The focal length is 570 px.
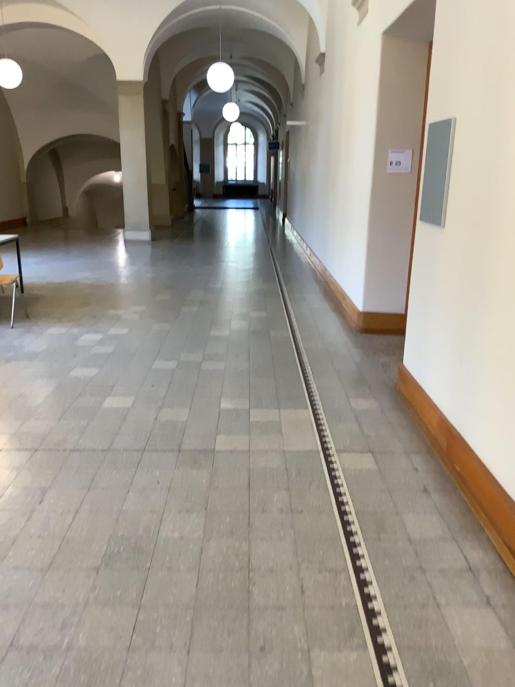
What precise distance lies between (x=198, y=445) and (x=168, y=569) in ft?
3.50

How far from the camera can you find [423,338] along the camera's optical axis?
368 centimetres

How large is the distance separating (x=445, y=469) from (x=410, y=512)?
1.59 ft

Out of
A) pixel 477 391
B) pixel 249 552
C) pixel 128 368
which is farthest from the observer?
pixel 128 368

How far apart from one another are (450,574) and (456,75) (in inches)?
100

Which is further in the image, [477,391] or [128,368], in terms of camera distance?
[128,368]

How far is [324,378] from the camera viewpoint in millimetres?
4355

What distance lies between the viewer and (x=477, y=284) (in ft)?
9.18

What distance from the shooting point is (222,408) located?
383 cm

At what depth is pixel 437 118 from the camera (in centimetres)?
341

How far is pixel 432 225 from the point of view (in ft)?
11.4

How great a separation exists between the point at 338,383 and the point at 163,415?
53.0 inches

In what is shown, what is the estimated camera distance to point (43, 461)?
10.2 ft

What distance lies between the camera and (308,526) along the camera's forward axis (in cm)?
258

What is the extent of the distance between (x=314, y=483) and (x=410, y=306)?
1554 mm

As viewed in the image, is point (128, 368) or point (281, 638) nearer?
point (281, 638)

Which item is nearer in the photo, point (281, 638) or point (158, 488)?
point (281, 638)

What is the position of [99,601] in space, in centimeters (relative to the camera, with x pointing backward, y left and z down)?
(-210, 58, 98)

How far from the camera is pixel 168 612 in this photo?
80.8 inches

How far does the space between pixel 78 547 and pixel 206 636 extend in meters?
0.75

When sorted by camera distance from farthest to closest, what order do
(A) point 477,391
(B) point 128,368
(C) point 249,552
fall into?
(B) point 128,368 → (A) point 477,391 → (C) point 249,552

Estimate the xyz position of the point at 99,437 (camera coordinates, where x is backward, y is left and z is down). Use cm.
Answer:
(-340, 94, 61)

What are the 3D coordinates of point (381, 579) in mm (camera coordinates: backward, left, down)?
(-2229, -487, 953)
